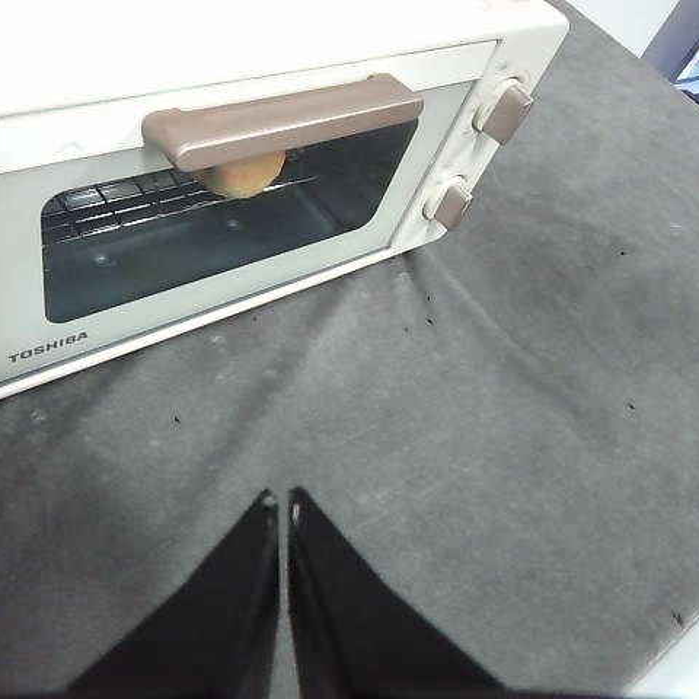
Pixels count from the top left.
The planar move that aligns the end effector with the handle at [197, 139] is 3.4cm to the left and 5.9cm up.
